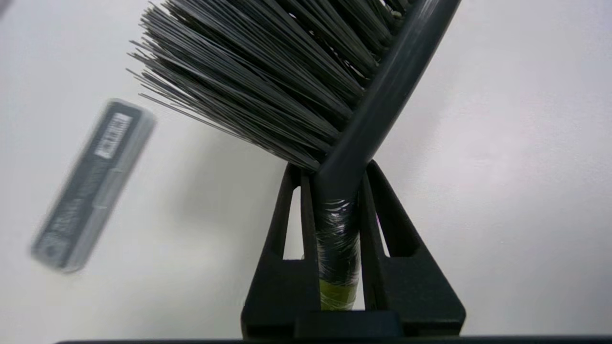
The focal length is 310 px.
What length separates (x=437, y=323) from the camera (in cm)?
6.7

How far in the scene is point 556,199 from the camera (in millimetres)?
195

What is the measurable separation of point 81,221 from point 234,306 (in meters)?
0.127

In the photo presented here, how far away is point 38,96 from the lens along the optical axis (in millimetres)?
268

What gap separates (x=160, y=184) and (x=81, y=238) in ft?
0.212

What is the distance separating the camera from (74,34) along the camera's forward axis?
27.8 centimetres

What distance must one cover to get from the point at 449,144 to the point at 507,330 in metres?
0.121

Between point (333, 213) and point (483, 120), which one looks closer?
point (333, 213)

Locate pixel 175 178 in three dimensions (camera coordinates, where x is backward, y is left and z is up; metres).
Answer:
(-0.234, 0.103, -0.002)

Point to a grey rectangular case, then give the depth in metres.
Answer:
(91,181), 0.226 metres

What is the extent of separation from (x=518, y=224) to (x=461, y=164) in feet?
0.168

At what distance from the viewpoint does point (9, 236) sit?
0.241 metres

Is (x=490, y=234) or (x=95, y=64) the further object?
(x=95, y=64)

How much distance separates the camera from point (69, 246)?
216mm

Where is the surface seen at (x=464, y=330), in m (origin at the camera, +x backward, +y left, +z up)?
(-0.186, -0.094, -0.094)

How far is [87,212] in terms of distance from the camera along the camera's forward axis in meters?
0.222

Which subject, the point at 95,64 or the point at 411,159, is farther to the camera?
the point at 95,64

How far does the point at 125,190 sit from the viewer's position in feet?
0.777
